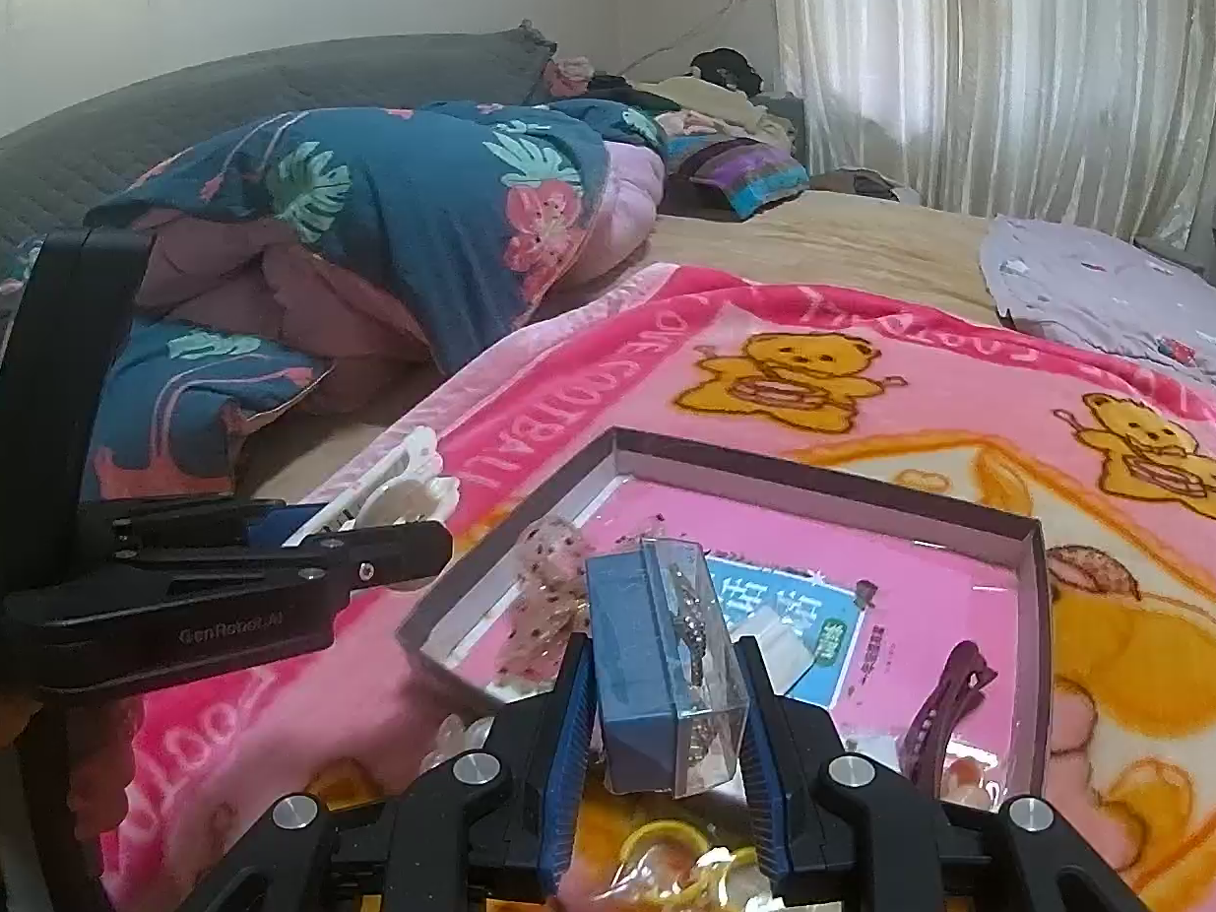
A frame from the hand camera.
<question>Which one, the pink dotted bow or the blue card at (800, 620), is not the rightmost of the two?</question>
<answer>the pink dotted bow</answer>
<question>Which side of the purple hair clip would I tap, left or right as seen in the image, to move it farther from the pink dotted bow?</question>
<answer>left</answer>
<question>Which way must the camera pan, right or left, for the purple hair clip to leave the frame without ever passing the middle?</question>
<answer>left</answer>
